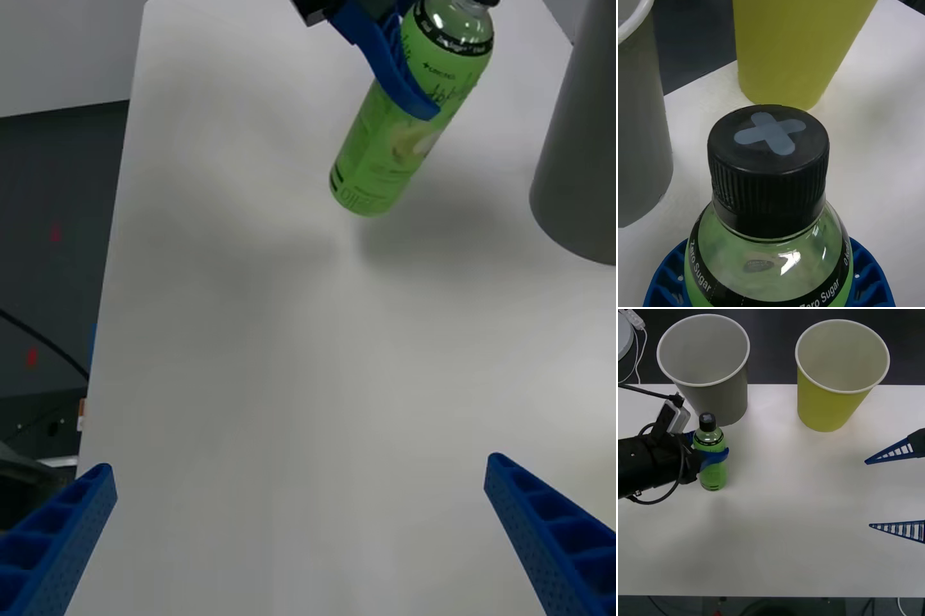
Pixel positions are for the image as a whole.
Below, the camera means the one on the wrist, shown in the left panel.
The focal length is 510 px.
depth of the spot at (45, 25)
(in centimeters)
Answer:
156.5
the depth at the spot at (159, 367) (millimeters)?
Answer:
414
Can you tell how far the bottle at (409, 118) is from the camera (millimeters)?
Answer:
343
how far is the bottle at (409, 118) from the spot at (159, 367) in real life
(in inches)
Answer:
10.6
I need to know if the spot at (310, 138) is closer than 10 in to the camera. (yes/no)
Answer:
no
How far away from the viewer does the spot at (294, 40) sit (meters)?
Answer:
0.689
